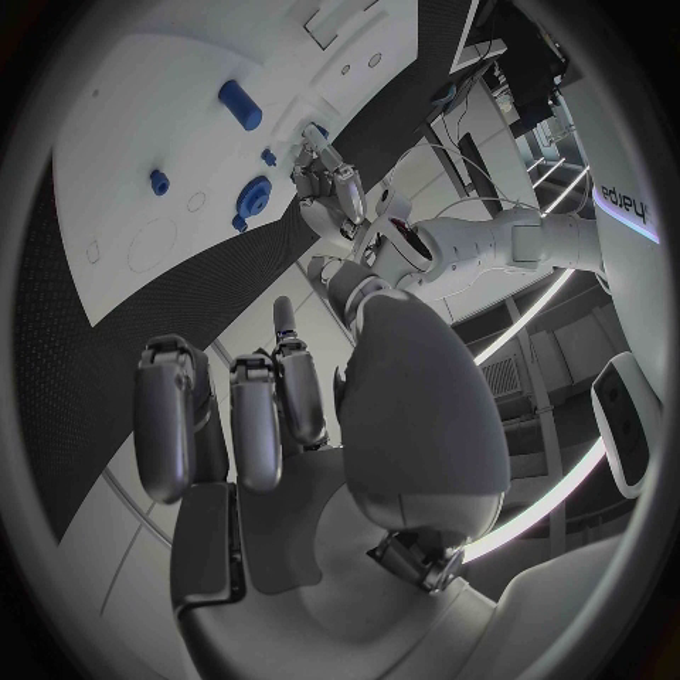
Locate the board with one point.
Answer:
[128, 170]

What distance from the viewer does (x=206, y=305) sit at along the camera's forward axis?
435 mm

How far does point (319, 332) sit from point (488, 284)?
1.428m

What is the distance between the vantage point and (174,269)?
0.222 m

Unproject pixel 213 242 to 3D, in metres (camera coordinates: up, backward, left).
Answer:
(0.126, -0.261, 0.197)

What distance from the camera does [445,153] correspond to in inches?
25.31

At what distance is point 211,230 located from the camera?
0.761ft

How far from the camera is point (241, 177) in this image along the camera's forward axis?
0.198m

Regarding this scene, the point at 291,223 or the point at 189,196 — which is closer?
the point at 189,196

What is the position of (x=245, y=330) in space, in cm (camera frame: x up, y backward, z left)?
(5.1, -128.7, 63.2)

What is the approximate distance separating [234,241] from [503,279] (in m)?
1.811

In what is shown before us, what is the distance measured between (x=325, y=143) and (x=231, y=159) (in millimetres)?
112

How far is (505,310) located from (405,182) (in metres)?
2.153

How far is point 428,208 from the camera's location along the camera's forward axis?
123.9cm

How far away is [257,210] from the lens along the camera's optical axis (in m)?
0.259

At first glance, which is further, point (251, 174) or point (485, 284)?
point (485, 284)

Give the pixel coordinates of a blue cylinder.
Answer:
(238, 104)

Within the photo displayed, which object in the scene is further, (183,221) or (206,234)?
(206,234)

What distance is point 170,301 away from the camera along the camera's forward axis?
0.266 meters
